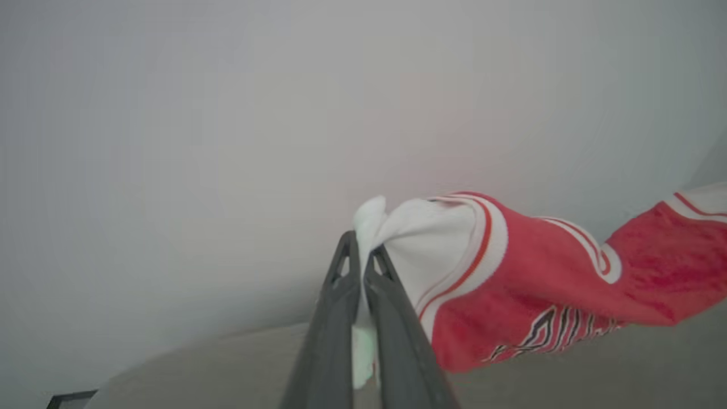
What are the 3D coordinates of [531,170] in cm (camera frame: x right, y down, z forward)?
(24.4, -3.6, 39.5)

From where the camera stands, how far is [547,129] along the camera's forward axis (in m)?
0.361

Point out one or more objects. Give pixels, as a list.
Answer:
- garment [539, 273]
- plain white wall [227, 113]

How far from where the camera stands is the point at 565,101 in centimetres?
34.6

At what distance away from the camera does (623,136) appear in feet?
1.265

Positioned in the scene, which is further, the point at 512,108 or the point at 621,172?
the point at 621,172

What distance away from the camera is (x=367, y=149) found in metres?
0.340

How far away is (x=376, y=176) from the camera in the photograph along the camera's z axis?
0.363 metres

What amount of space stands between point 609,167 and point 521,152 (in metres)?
0.172

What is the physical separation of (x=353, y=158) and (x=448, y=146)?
0.399 ft

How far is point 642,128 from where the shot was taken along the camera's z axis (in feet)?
1.257

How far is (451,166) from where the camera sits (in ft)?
1.213

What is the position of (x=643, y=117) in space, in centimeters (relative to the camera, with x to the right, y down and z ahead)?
(39.9, -11.0, 37.3)

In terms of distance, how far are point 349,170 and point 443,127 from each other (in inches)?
5.03

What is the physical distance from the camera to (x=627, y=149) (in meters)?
0.401

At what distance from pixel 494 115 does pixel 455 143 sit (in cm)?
5.7
